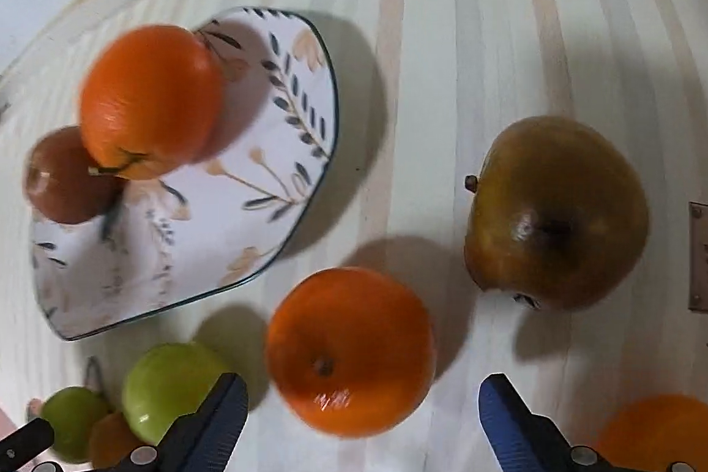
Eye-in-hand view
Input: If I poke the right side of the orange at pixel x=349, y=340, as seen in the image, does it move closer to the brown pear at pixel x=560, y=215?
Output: no
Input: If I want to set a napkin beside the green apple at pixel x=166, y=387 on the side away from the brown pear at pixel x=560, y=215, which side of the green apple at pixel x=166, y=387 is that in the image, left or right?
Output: left
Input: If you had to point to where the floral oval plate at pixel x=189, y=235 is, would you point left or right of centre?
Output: left
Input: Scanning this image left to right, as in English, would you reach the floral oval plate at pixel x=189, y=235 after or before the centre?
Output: before
